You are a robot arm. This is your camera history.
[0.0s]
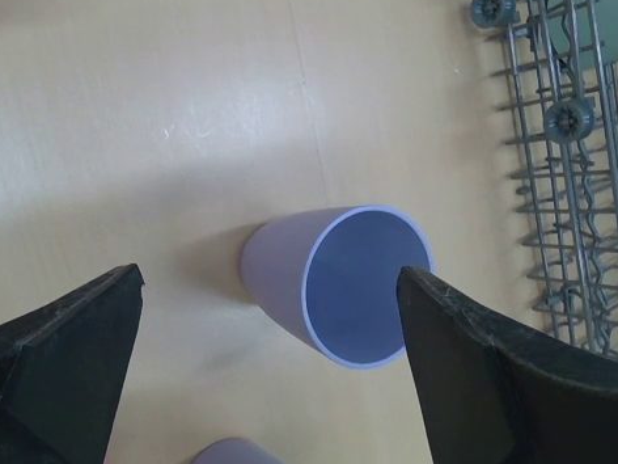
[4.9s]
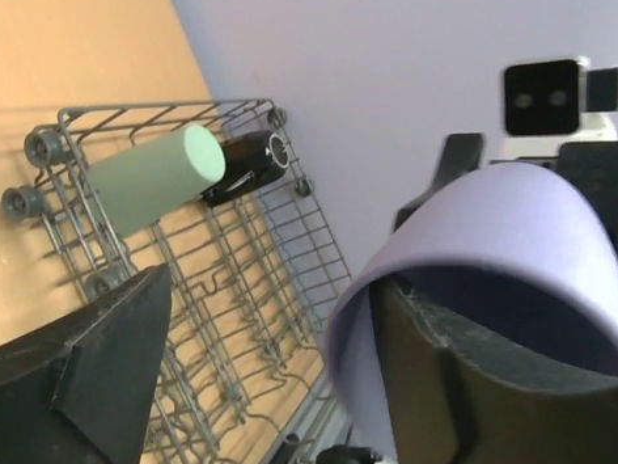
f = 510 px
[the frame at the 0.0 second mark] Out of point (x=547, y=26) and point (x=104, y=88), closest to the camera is point (x=104, y=88).
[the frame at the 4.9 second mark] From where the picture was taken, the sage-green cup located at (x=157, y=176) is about 47.9 cm away.
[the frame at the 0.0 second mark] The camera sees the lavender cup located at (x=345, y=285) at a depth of 31.3 cm.
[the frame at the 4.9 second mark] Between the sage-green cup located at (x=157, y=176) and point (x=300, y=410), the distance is 42.9 cm.
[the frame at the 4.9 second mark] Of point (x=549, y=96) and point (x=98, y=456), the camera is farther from point (x=549, y=96).
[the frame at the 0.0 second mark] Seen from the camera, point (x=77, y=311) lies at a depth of 10.7 cm.
